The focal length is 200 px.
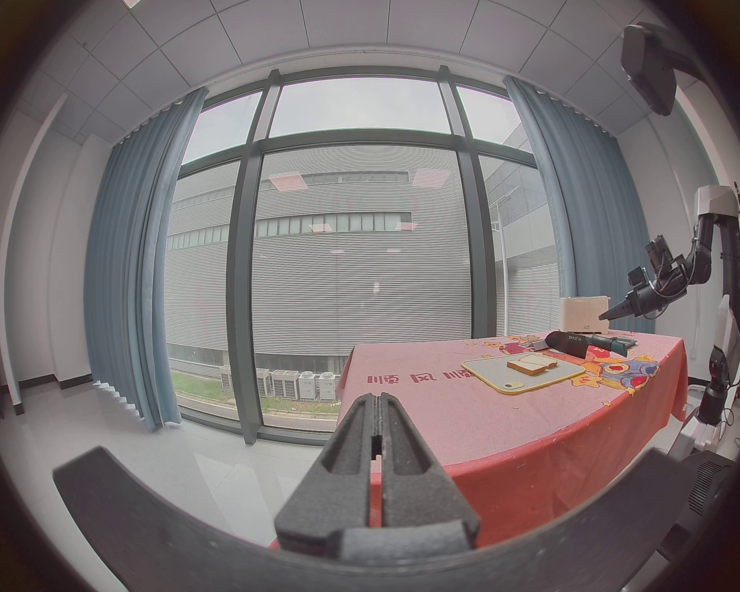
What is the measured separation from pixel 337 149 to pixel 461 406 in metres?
1.516

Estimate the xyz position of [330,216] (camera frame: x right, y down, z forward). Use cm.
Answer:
(-23.7, -47.8, 117.8)

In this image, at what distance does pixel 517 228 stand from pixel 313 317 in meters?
1.476

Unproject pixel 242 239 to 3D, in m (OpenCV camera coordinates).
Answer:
(-0.764, -0.330, 1.070)

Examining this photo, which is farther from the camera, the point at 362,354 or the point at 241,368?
the point at 241,368

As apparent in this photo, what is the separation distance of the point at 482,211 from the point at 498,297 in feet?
1.797

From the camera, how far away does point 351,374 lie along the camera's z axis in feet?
1.445

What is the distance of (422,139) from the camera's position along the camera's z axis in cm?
113.8

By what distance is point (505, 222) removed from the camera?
116.5cm

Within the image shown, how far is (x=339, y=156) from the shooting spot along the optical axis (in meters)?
1.179

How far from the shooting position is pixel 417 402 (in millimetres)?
303

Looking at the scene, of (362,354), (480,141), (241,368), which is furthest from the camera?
(480,141)

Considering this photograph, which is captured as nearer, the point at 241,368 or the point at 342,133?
the point at 241,368

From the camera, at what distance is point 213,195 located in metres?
1.115

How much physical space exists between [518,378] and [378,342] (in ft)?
2.916

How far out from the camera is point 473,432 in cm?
20.7

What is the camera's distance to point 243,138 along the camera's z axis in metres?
1.110

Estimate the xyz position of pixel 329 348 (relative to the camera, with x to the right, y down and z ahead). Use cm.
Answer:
(-23.7, 32.7, 117.6)

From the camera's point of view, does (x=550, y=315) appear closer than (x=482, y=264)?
No

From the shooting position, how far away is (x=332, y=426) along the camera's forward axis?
1159 mm

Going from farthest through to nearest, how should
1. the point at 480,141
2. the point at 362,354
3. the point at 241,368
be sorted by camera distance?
the point at 480,141 > the point at 241,368 > the point at 362,354

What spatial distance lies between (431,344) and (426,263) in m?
0.620

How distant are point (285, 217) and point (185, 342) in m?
1.144
